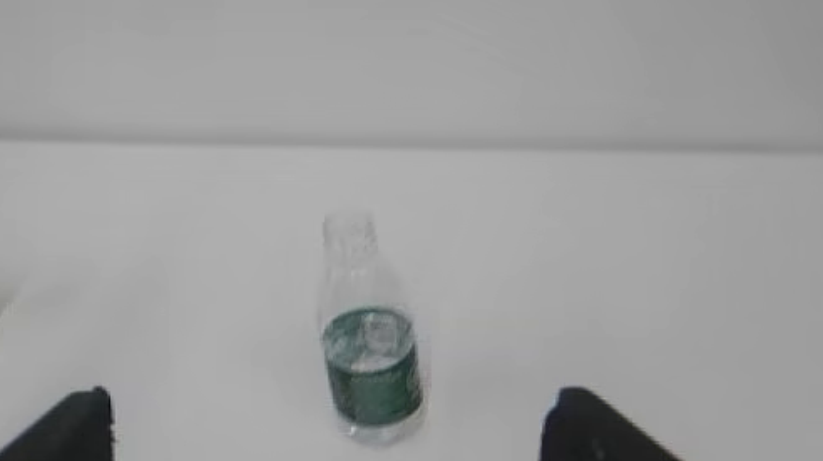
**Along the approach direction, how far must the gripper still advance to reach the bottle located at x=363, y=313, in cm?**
31.8 cm

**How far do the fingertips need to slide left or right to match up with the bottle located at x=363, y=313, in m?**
0.031 m right

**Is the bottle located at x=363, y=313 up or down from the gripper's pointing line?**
down

